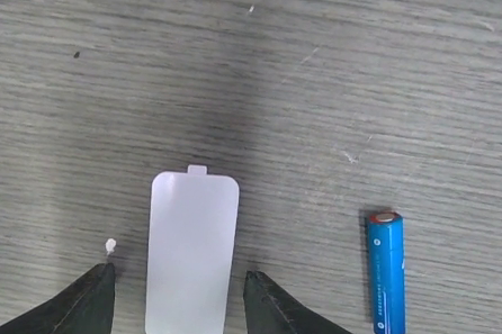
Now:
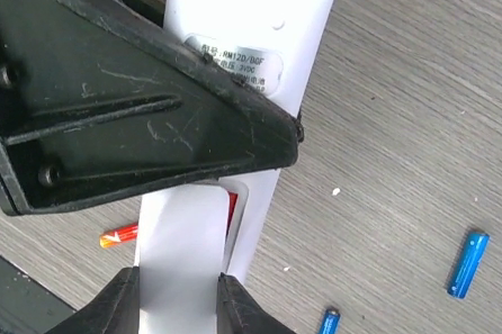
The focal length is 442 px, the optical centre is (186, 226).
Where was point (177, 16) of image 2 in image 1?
moved
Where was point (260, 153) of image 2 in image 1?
moved
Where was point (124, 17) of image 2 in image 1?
moved
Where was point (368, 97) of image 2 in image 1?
[66, 55]
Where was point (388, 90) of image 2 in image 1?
[94, 26]
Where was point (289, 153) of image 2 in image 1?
moved
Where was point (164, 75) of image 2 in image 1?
out of view
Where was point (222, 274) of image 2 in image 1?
on the gripper
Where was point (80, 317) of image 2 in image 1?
on the gripper
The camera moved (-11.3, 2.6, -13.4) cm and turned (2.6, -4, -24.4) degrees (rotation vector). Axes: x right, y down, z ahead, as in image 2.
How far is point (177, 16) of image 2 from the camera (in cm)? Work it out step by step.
Same point in image 1: it moved, so can't triangulate
Depth by eye ≈ 11.6 cm
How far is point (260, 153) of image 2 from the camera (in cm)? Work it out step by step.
Same point in image 1: it moved, so can't triangulate
Depth by eye ≈ 12.2 cm
